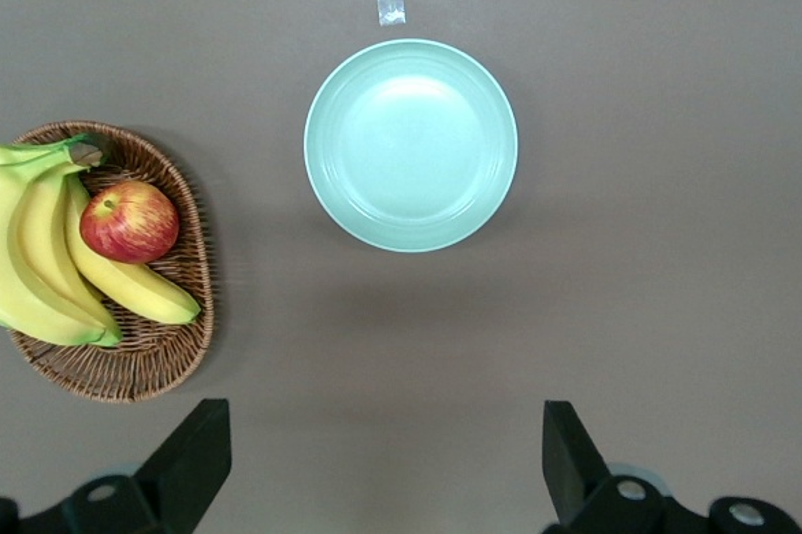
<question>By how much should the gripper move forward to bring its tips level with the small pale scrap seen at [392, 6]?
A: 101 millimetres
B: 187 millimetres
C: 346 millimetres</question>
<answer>C</answer>
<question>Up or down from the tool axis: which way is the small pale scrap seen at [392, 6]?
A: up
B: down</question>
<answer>A</answer>
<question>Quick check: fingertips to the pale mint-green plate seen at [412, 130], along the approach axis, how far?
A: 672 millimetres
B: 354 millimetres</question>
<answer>B</answer>
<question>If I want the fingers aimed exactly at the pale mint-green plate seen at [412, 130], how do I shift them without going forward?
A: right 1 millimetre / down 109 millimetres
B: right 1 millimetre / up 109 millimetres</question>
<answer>B</answer>
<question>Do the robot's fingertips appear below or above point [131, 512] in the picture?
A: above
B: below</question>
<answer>A</answer>
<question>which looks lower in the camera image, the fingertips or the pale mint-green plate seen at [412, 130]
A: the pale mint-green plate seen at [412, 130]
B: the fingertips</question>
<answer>B</answer>
